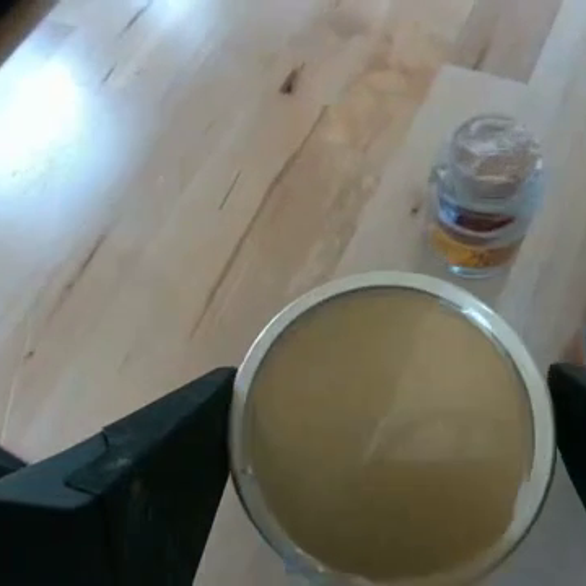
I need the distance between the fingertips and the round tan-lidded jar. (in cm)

1.6 cm

